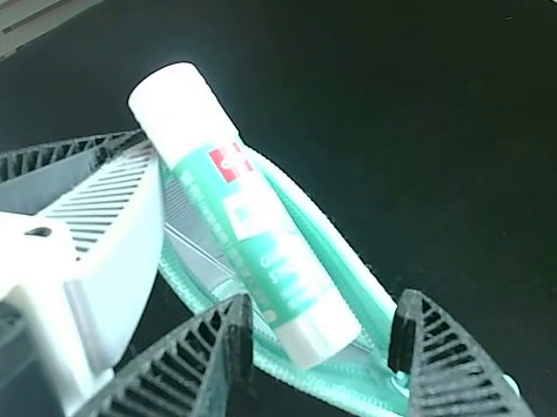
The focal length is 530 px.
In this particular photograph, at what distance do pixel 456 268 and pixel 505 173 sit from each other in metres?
0.090

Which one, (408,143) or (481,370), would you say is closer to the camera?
(481,370)

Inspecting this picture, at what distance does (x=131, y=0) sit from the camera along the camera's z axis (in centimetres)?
59.3

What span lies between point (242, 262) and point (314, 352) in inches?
1.17

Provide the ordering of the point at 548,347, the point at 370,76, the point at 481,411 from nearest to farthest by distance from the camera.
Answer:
the point at 481,411
the point at 548,347
the point at 370,76

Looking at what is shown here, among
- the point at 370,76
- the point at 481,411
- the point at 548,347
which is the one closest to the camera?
the point at 481,411

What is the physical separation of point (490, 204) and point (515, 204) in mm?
17

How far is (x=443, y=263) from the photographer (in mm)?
374

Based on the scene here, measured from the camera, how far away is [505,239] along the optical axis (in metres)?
0.376

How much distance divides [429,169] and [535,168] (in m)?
0.076

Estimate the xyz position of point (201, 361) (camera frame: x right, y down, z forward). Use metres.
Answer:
(-0.016, 0.032, 0.110)

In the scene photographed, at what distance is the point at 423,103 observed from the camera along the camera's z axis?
1.491ft

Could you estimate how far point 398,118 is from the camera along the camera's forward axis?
17.75 inches

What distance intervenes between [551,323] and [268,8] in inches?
15.51

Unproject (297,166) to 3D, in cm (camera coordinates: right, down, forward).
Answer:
(1.6, -3.5, 44.0)

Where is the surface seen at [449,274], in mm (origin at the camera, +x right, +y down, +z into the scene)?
(118, 45, 369)

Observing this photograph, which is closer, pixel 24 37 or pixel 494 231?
pixel 494 231

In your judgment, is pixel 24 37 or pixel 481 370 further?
pixel 24 37

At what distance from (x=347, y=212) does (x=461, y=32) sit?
8.44 inches

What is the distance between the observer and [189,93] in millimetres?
149

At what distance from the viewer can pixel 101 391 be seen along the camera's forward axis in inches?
3.77

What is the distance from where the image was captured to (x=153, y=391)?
0.324ft

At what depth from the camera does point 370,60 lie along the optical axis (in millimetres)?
491
